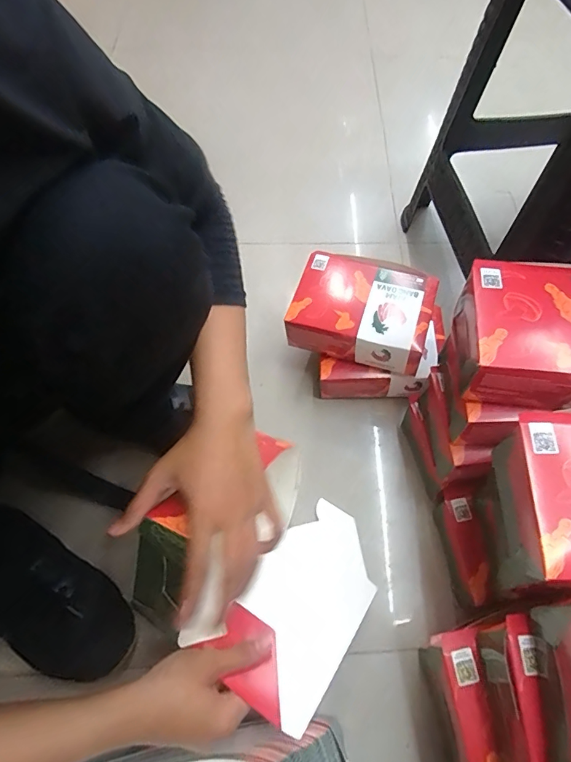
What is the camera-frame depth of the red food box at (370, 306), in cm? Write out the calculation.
Edges: (294, 292), (429, 327)
True span across the view ≈ 18.1 cm
Span in the image = √((429 - 294)² + (327 - 292)²) = 139 px
Focal length ≈ 440 px
Distance = focal length · true span / span in the image = 440 · 18.1 / 139 = 57.3 cm
